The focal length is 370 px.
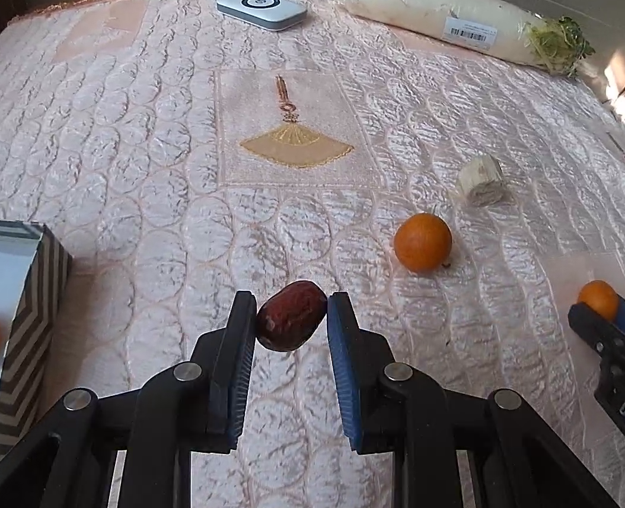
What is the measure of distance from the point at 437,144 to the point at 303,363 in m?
0.190

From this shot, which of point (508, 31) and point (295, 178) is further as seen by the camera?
point (508, 31)

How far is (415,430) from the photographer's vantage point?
6.0 cm

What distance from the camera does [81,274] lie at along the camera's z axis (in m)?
0.178

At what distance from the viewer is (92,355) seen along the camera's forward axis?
0.518 ft

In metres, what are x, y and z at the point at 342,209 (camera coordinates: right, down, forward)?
(0.018, -0.027, 0.220)

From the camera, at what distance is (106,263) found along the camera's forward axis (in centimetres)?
18.4

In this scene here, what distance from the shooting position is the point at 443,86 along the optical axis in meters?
0.303

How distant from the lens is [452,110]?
286 millimetres

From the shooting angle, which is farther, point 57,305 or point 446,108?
point 446,108

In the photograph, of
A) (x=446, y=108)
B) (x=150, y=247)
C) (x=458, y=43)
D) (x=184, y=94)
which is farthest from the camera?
(x=458, y=43)

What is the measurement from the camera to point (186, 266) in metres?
0.190

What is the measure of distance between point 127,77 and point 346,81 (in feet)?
0.639

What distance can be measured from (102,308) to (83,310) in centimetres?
1.2

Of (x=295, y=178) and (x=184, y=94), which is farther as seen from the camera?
(x=184, y=94)

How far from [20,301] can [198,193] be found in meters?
0.125

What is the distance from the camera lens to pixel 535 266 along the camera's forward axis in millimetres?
214

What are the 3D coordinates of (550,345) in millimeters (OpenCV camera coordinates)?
(147, 59, 186)

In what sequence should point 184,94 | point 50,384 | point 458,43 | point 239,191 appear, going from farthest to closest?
point 458,43 → point 184,94 → point 239,191 → point 50,384

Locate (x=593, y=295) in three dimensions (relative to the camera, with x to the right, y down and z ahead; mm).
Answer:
(181, 32, 183)

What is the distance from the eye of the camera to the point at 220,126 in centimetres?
24.6

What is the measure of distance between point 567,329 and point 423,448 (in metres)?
0.200

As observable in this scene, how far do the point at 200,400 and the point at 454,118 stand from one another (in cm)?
29.3
